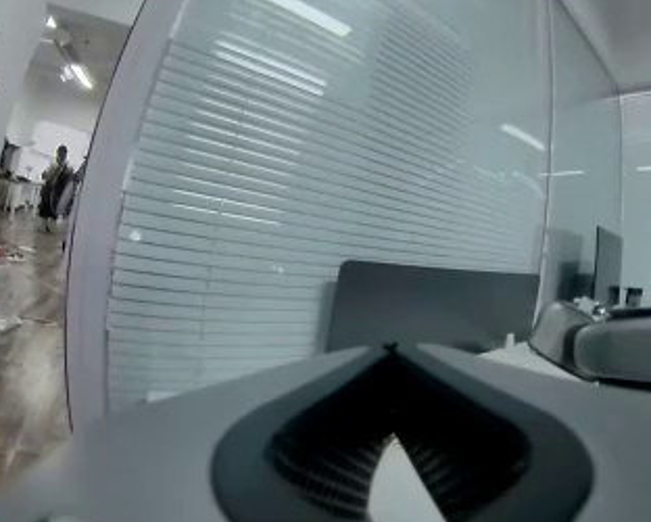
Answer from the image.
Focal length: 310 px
Please determine how far apart the surface at 151,251 and the surface at 466,140 are. 759 mm
the depth at the surface at 604,76? 1247 mm
What is the distance between the camera and the surface at 466,140? 735 mm
Could you figure out which of the surface at 510,293 and the surface at 282,28 is farther away? the surface at 510,293
